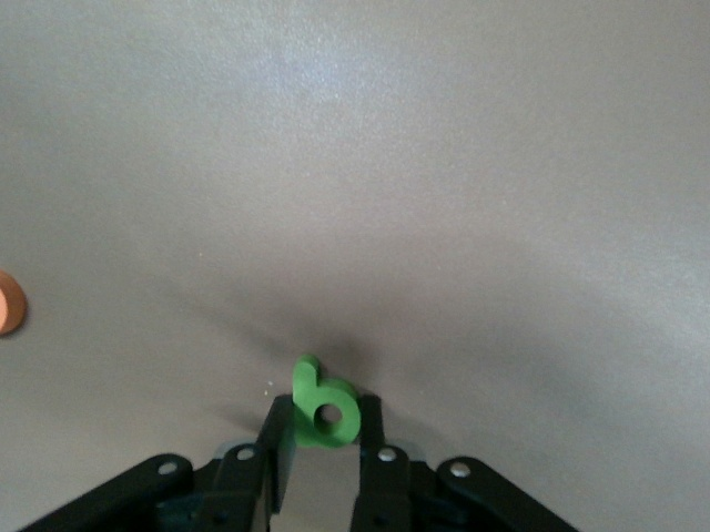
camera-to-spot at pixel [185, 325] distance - 16 centimetres.
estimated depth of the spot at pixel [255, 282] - 15 centimetres.
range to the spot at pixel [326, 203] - 15 centimetres.
